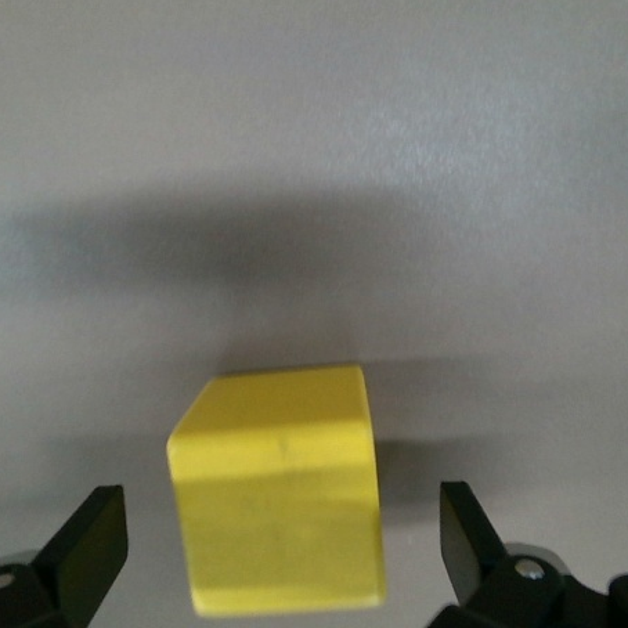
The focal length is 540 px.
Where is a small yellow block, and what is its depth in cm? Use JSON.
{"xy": [270, 451], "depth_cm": 12.7}
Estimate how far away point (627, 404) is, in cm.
16.9
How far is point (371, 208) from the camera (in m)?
0.162
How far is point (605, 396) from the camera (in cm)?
16.9
